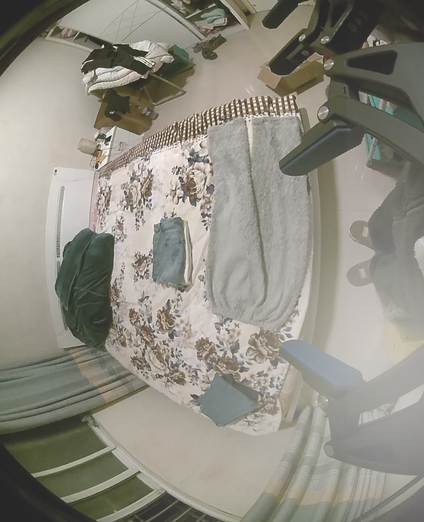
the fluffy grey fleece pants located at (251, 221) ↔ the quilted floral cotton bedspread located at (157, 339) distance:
68.6 centimetres.
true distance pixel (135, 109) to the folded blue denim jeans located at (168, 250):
154.0 centimetres.
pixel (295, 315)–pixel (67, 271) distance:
129.7 centimetres.
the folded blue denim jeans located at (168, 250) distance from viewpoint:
74.1 centimetres.
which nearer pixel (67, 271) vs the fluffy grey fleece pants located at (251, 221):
The fluffy grey fleece pants located at (251, 221).
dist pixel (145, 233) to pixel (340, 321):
100.7 centimetres.
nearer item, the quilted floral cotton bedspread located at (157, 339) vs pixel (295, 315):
Pixel (295, 315).
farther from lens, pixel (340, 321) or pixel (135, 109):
Pixel (135, 109).
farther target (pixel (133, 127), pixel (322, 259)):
Pixel (133, 127).
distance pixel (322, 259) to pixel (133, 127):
186.5 centimetres.
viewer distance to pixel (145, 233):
89.6 centimetres.
